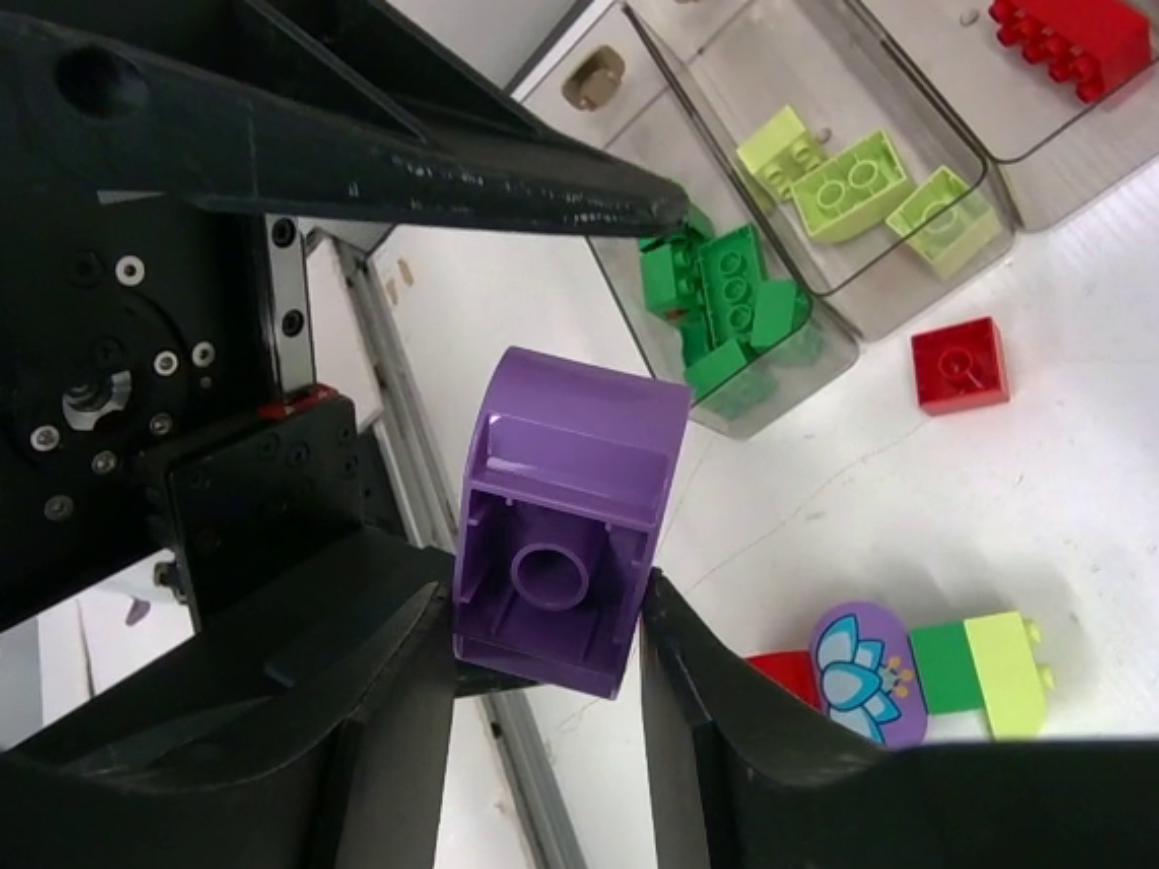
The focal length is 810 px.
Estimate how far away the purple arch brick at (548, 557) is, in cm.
14.2
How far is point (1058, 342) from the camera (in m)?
0.321
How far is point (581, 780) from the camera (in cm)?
42.9
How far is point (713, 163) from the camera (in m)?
0.442
